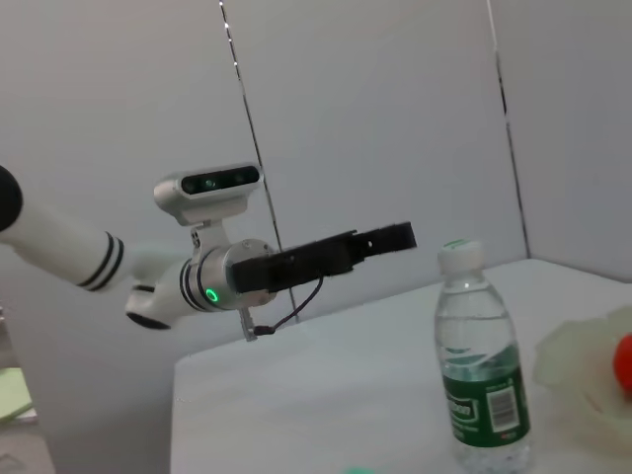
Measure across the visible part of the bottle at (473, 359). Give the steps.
Real size ≈ 5.7 cm
Endpoints: (440, 365), (518, 352)
Apparent size = √((518 - 440)² + (365 - 352)²) = 79 px
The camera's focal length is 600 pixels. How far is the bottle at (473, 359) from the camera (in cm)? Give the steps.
Distance = focal length · real size / apparent size = 600 · 5.7 / 79 = 43.3 cm
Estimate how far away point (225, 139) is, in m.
0.88
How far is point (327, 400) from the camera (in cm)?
64.4
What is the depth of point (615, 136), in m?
0.76
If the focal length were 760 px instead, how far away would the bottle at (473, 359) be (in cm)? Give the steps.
Distance = focal length · real size / apparent size = 760 · 5.7 / 79 = 54.8 cm
